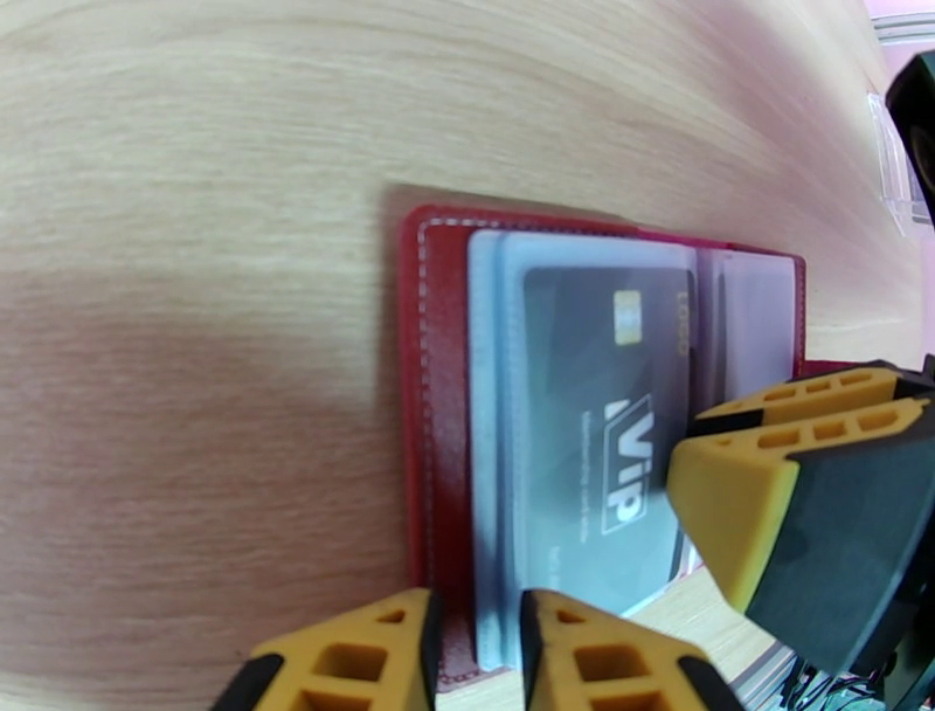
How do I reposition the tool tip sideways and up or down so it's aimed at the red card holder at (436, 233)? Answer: Slide 0.3 inches to the left and 2.6 inches up.
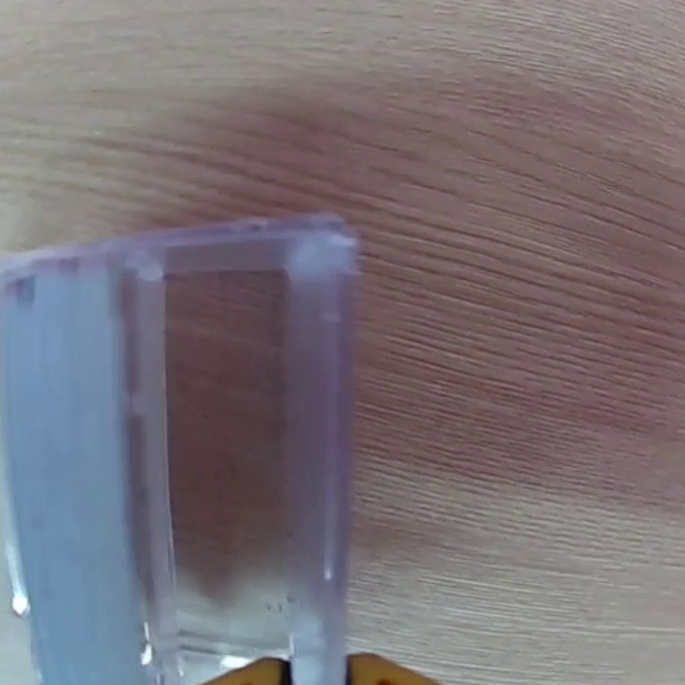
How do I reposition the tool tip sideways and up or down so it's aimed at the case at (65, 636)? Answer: Slide 1.7 inches to the left and 0.4 inches up.
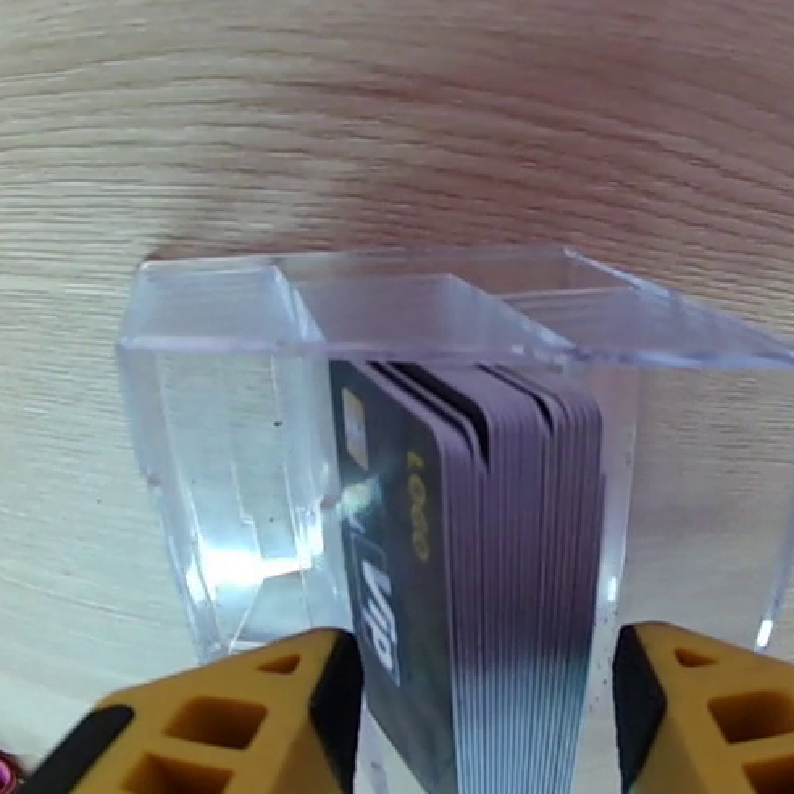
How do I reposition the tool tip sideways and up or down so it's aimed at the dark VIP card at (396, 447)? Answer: Slide 0.5 inches to the left and 1.2 inches up.
